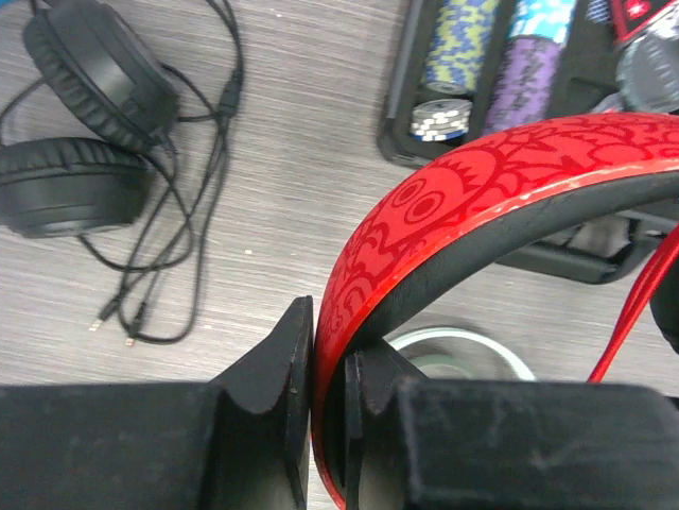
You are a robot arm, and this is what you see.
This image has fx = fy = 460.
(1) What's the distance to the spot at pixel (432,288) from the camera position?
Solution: Around 3.7 in.
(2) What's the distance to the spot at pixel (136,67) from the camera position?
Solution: Around 10.9 in.
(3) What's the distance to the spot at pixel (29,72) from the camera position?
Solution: Around 13.7 in.
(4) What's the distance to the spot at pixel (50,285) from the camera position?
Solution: Around 14.7 in.
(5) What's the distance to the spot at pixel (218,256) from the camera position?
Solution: Around 14.9 in.
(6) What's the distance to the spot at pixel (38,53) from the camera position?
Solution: Around 10.3 in.
